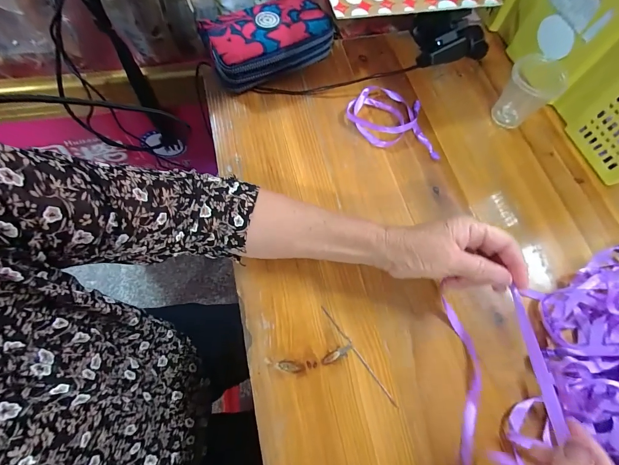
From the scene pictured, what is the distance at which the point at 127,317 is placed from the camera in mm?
309

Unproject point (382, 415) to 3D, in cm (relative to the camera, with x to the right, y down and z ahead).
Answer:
(7.2, 18.0, 29.6)

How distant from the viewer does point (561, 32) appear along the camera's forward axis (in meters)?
0.411

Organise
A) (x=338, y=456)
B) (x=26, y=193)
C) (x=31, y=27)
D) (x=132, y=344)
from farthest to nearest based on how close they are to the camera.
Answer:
1. (x=31, y=27)
2. (x=132, y=344)
3. (x=338, y=456)
4. (x=26, y=193)

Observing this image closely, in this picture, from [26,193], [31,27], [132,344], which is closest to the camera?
[26,193]

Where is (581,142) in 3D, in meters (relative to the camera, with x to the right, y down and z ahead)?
(0.386, -0.128, 0.409)

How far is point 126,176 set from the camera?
256mm

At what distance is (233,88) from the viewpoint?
16.97 inches

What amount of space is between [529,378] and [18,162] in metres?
0.472

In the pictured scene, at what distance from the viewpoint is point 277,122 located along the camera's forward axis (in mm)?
418

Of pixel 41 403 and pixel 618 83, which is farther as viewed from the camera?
pixel 618 83

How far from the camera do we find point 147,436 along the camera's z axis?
1.040 ft

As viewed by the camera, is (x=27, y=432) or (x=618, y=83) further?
(x=618, y=83)

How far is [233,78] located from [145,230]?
26.4 centimetres

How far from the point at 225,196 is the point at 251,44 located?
9.37 inches

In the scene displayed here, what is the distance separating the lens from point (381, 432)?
0.291 metres

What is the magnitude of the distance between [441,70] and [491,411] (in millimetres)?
466

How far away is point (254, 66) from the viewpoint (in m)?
0.409

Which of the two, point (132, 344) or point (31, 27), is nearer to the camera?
point (132, 344)

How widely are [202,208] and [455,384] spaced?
0.313 metres

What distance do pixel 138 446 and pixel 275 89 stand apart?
0.462 metres

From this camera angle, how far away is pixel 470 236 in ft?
0.878

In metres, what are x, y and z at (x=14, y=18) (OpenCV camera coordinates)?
(-0.408, -0.297, 0.421)
